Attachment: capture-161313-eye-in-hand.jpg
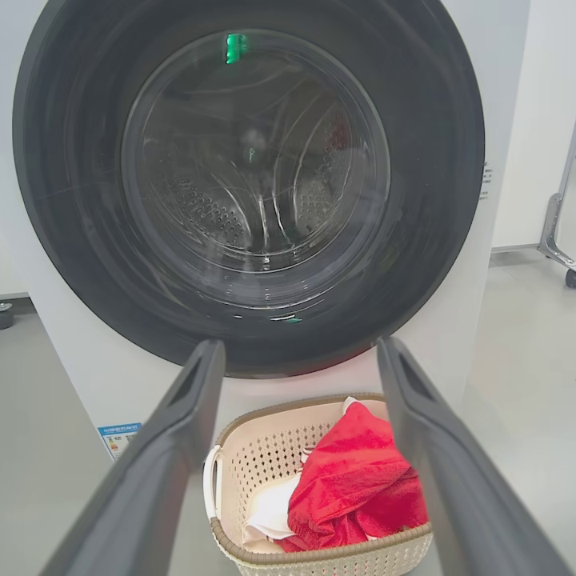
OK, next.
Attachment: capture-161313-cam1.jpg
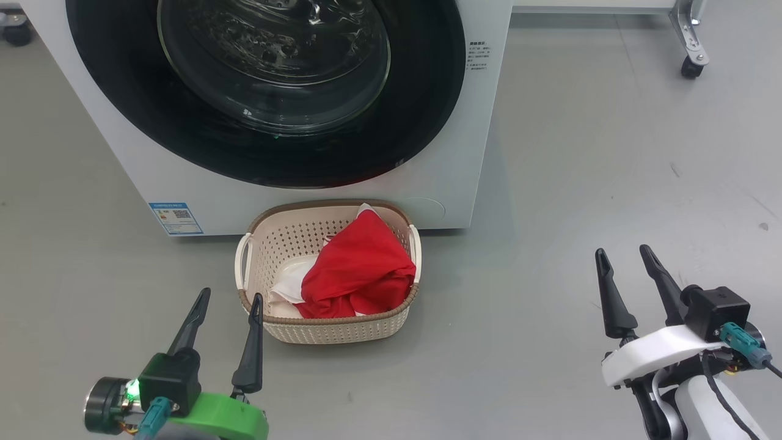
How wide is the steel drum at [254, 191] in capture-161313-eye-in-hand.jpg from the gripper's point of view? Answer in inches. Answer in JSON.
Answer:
{"estimate_in": 11}
